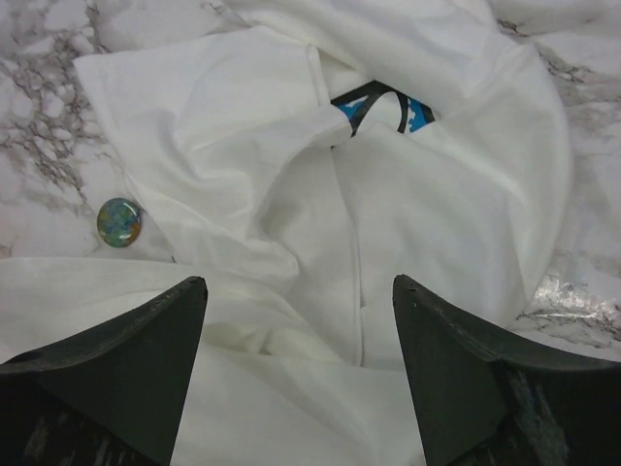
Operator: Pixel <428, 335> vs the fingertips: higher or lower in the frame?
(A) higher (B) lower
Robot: B
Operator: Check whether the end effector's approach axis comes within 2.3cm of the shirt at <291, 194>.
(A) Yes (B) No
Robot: B
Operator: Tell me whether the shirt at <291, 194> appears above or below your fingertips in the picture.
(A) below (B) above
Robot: B
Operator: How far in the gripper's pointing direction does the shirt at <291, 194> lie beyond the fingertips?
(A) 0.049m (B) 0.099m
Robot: B
